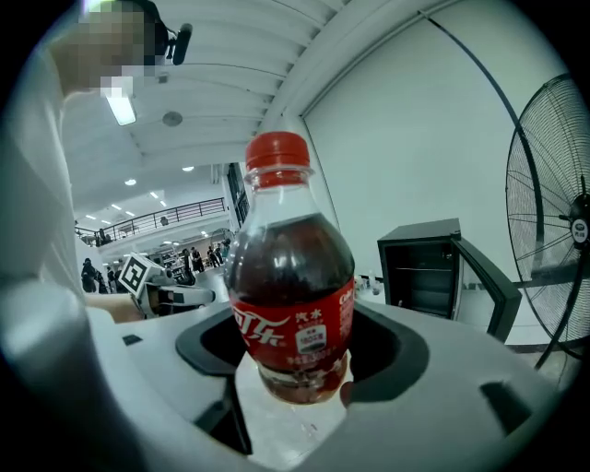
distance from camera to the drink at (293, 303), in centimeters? 4.8
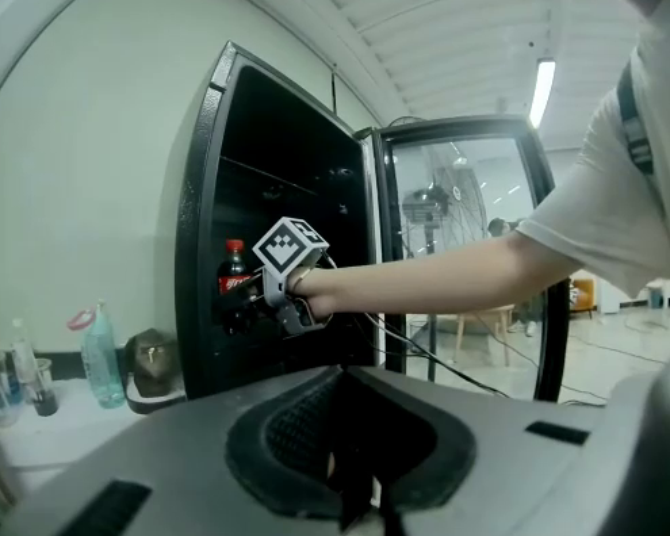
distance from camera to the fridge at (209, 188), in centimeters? 18.7
